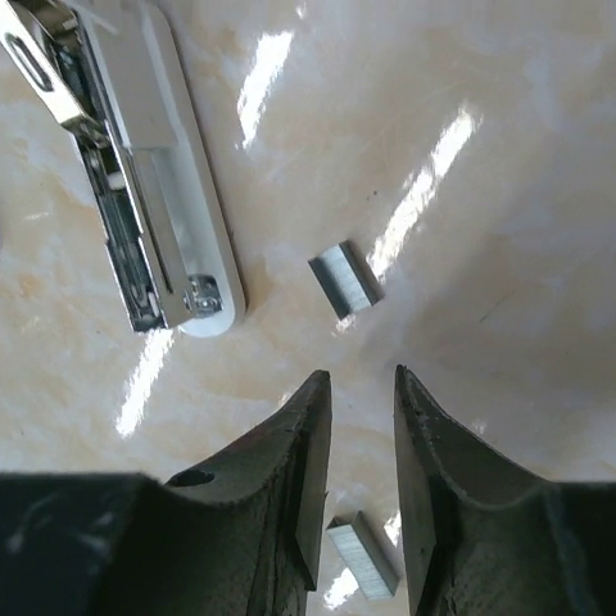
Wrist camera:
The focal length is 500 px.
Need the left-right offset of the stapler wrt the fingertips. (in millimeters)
left: 69
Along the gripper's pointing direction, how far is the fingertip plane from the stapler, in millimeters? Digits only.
55
